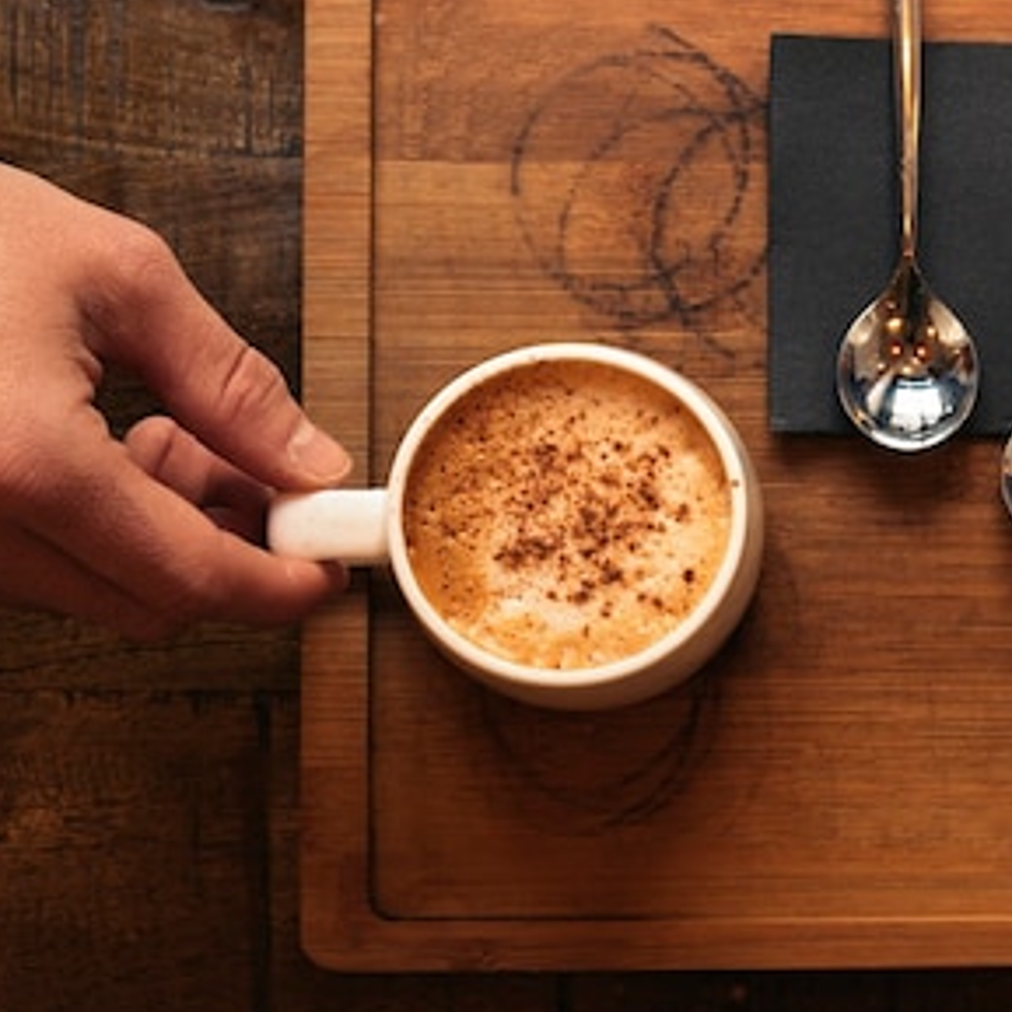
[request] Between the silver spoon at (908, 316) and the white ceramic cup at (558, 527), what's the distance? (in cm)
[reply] It comes to 10.7 centimetres.
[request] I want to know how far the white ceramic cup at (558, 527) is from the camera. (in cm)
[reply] It's roughly 64.6 centimetres from the lens.
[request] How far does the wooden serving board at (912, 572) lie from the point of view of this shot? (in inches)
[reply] Close to 27.0 inches.
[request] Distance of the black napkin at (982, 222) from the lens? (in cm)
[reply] It's about 68.9 centimetres away.
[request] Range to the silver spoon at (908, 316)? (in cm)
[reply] I'd say 68.0 centimetres.
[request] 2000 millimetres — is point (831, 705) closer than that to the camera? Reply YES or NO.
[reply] YES
